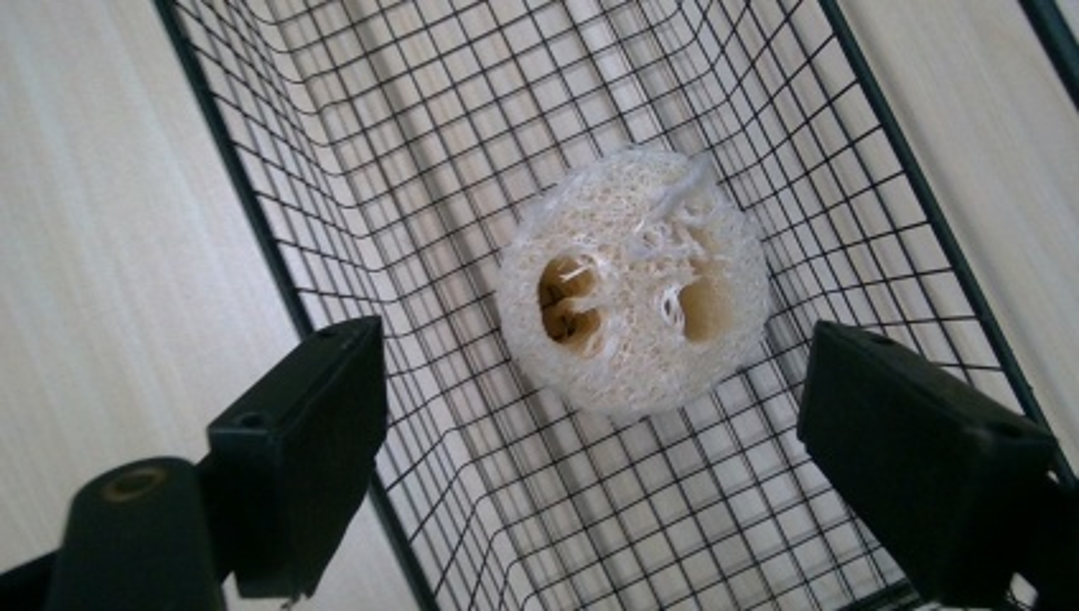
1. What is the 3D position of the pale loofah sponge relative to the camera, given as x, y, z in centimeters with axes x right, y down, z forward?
[2.2, -0.2, 12.6]
